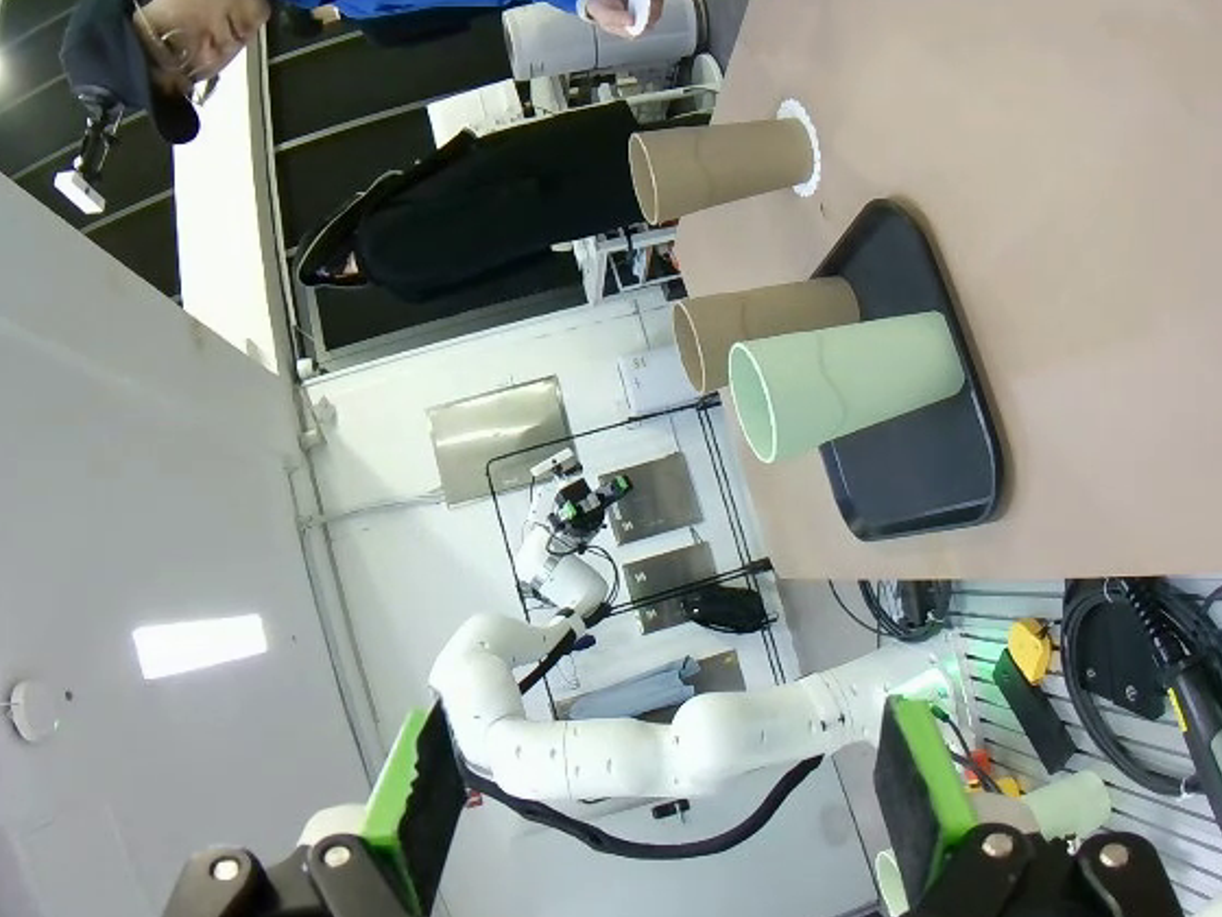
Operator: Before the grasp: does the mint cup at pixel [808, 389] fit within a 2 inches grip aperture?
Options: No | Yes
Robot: No
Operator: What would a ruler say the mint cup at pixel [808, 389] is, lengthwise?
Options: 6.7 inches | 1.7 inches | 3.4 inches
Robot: 6.7 inches
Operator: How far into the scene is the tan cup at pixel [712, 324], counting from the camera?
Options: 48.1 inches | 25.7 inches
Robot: 25.7 inches
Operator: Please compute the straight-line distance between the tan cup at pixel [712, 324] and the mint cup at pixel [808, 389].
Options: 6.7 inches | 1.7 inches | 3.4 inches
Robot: 6.7 inches
